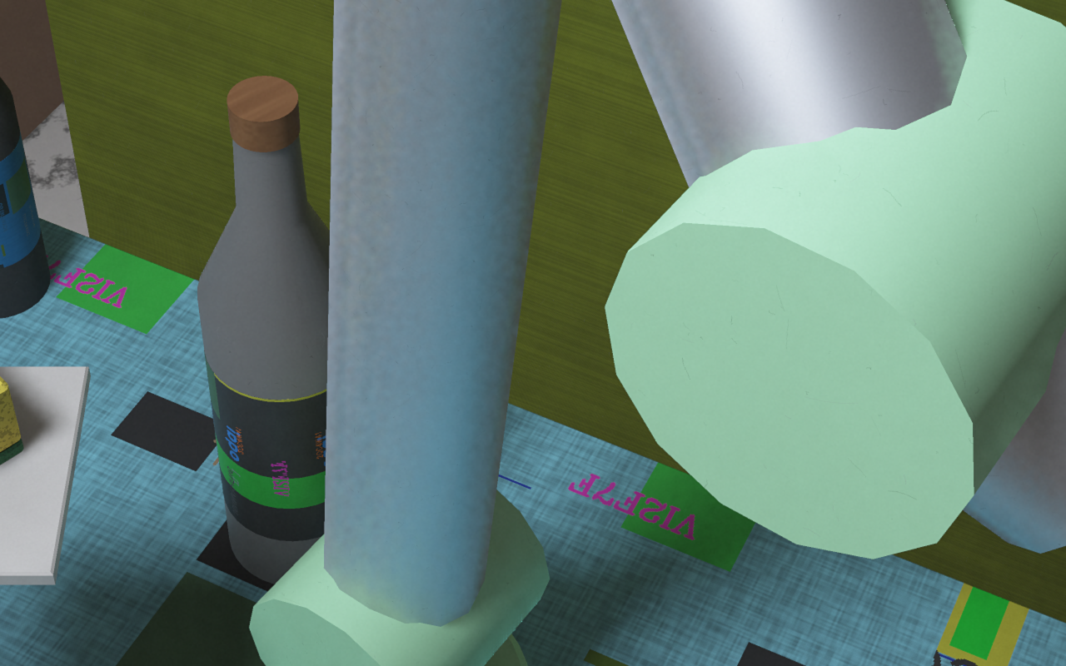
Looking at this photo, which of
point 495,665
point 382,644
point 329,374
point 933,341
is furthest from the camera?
point 495,665

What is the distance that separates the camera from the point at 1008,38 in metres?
0.446

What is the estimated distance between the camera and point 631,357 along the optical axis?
0.453 meters

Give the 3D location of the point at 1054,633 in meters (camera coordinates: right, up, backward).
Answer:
(0.273, -0.157, -1.005)

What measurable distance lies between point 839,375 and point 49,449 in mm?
435

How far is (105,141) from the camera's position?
5.155 ft

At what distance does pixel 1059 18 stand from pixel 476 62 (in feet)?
1.984

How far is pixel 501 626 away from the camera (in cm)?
86.6

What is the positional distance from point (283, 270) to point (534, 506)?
0.254 meters

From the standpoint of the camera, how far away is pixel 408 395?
0.707m

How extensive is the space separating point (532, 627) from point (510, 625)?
0.125 meters

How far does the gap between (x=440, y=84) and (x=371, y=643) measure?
0.308m

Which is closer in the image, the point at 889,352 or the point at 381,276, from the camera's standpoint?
the point at 889,352

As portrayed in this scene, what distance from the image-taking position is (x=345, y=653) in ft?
2.705

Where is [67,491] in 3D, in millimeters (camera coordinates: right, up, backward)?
(-182, -62, -750)

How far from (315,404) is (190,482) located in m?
0.176

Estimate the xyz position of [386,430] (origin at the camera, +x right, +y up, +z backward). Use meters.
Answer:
(-0.056, -0.037, -0.726)

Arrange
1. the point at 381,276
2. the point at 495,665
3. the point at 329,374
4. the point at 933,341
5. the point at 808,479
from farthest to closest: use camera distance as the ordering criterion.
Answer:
the point at 495,665
the point at 329,374
the point at 381,276
the point at 808,479
the point at 933,341

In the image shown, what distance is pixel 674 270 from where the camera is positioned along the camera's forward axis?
0.425 metres

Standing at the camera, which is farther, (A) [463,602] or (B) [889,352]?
(A) [463,602]

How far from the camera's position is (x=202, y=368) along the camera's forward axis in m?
1.109

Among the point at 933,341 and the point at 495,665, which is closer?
the point at 933,341

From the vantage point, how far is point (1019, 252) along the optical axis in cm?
41.5
